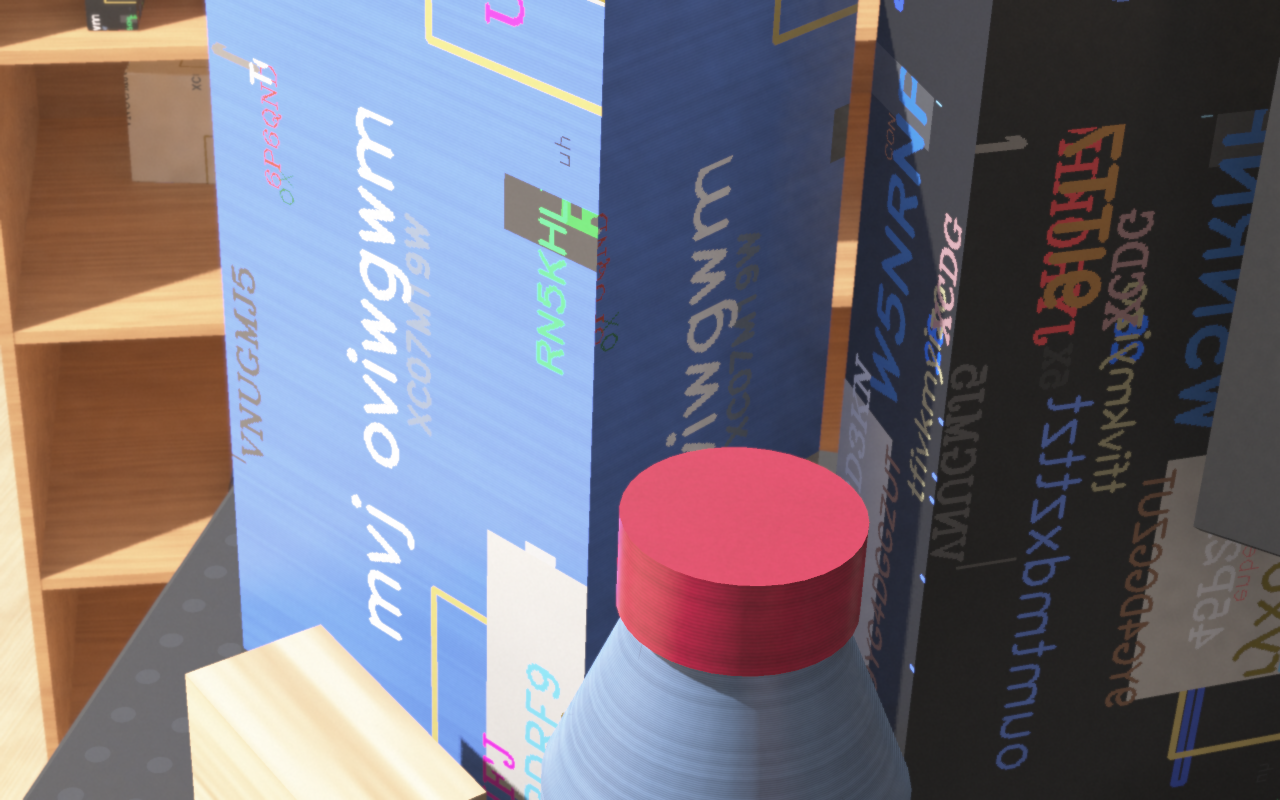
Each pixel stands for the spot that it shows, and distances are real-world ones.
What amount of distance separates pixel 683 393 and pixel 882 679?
0.211 feet

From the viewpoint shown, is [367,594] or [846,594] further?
[367,594]

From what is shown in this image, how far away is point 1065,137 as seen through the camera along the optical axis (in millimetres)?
360

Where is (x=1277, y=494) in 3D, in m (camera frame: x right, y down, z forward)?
(0.098, 0.015, 0.374)

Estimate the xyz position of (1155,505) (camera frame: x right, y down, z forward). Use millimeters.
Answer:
(86, 18, 403)

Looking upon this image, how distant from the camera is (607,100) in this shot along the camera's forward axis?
354 mm

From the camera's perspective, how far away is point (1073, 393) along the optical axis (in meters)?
0.385

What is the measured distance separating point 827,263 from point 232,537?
165 millimetres

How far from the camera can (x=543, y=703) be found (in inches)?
16.45

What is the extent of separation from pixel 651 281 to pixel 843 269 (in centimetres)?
110.2

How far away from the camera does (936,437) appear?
0.383 metres

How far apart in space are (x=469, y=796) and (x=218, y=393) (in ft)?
4.240

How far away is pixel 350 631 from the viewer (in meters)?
0.452

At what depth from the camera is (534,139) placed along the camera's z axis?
0.366 meters

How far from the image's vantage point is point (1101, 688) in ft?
1.381

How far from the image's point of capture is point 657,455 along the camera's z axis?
0.398m

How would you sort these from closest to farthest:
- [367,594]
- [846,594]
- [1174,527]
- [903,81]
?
[846,594]
[903,81]
[1174,527]
[367,594]

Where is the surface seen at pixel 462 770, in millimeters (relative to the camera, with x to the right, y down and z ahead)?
(-29, 60, 392)

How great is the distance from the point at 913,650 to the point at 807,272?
0.066 metres

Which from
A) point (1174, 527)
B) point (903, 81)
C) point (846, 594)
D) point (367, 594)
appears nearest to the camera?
point (846, 594)

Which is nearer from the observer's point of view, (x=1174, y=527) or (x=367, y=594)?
(x=1174, y=527)

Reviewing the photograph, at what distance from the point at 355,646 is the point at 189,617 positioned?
0.177 ft

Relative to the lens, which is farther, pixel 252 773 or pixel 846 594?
pixel 252 773
